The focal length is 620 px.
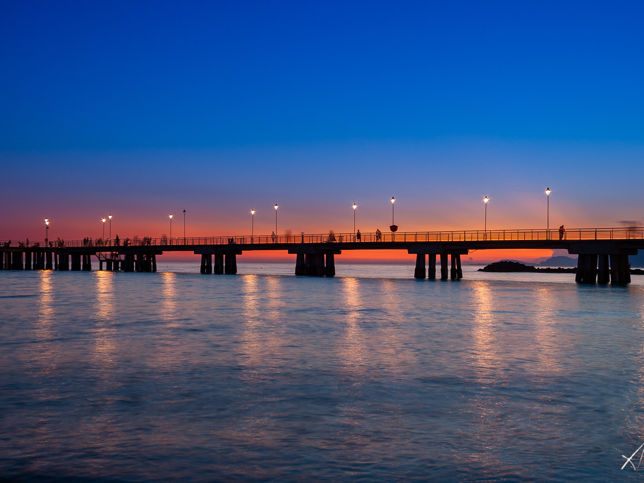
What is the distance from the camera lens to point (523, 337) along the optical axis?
2228 cm

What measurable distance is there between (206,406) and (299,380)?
312 cm

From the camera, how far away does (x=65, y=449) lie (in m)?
8.64

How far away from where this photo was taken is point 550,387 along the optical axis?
519 inches

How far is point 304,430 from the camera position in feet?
31.9

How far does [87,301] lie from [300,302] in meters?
13.9

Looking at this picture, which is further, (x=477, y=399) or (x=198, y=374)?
(x=198, y=374)

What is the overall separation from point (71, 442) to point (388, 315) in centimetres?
2390

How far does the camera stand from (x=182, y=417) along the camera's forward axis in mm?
10534

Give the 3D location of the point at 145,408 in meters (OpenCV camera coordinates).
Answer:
(-3.19, 3.02, 11.22)

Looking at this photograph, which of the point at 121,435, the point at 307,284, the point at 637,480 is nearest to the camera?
the point at 637,480

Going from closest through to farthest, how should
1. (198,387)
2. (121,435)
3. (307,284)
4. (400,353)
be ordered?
1. (121,435)
2. (198,387)
3. (400,353)
4. (307,284)

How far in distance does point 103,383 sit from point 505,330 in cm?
1656

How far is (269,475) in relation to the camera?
24.8 feet

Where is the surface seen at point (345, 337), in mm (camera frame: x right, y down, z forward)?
(871, 3474, 22296)

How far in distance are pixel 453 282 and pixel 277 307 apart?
4213 centimetres

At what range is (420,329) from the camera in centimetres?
2487

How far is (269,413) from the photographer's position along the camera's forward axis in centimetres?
1085

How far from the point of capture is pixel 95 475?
759cm

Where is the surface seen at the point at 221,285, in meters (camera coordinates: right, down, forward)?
(-10.94, 4.76, 67.37)

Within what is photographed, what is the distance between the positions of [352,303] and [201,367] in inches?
980

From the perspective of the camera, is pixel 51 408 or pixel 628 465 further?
pixel 51 408

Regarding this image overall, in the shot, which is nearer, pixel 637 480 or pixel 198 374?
pixel 637 480
